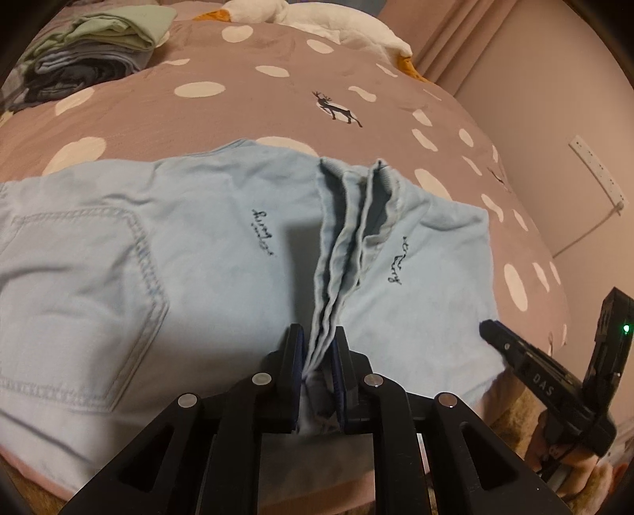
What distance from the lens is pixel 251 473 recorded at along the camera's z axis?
41 millimetres

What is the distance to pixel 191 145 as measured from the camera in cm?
16.3

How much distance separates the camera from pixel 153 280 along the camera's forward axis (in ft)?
0.307

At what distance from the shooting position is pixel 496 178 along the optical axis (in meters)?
0.565

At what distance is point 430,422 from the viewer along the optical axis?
0.202 ft

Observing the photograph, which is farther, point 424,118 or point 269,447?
point 424,118

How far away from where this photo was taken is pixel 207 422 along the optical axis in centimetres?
6.1

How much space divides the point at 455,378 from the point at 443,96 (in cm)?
90.3

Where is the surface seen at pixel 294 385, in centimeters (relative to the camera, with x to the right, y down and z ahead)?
(-0.7, 3.9, 7.7)

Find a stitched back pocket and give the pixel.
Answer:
[79,300]

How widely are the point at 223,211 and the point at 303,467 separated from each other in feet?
0.446

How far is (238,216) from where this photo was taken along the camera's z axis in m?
0.131

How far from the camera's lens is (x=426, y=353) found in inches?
5.53

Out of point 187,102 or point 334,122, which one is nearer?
point 187,102

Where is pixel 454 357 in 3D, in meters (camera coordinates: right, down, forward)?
(0.099, 0.061, 0.147)

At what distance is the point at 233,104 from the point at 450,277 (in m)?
0.289

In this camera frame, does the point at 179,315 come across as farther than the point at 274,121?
No

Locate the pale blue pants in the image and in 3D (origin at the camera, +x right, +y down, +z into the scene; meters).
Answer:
[166, 253], at (-0.071, -0.009, 0.101)

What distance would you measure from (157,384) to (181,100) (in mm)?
284
